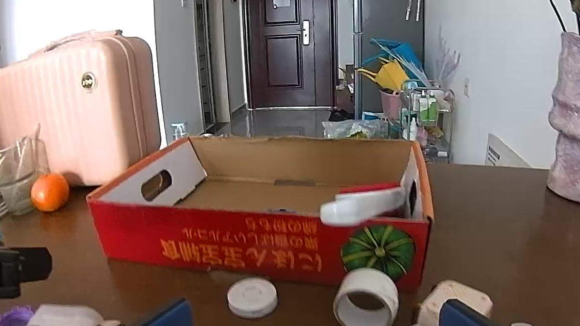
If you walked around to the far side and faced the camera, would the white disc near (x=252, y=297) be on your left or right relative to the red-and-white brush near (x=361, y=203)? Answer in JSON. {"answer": "right"}
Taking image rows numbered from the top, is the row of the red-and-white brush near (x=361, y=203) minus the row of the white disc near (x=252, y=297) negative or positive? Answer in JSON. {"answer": "negative"}
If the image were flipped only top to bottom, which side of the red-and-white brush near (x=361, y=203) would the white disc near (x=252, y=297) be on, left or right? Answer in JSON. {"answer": "left"}
